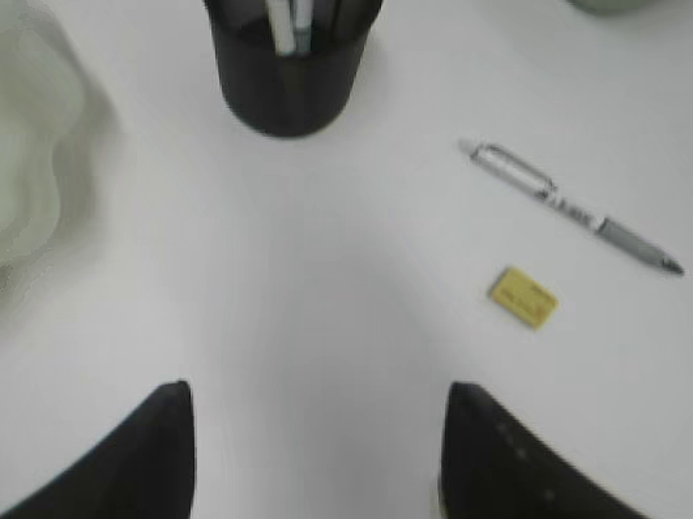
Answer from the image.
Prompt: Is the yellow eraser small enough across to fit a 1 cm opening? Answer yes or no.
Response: no

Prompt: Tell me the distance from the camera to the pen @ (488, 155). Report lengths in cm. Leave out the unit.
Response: 36.9

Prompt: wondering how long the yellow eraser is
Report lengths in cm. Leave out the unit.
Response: 3.2

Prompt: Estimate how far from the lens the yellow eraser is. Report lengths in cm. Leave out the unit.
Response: 35.2

